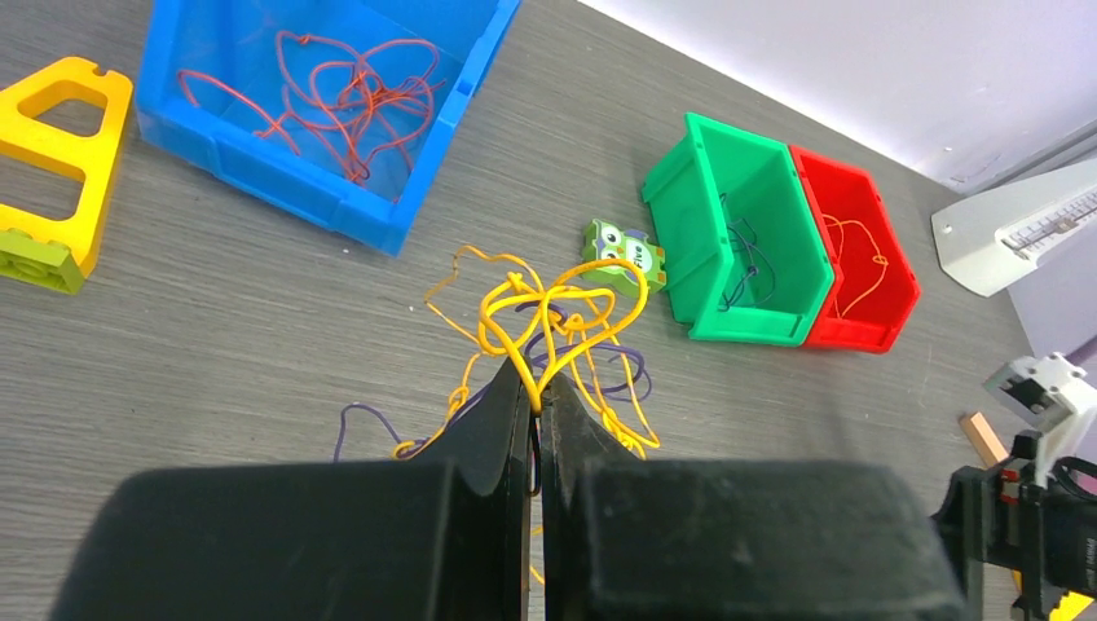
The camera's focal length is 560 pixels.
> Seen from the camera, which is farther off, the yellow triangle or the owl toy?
owl toy
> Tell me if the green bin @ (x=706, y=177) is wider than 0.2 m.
No
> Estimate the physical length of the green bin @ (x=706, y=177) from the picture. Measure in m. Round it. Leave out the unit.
0.19
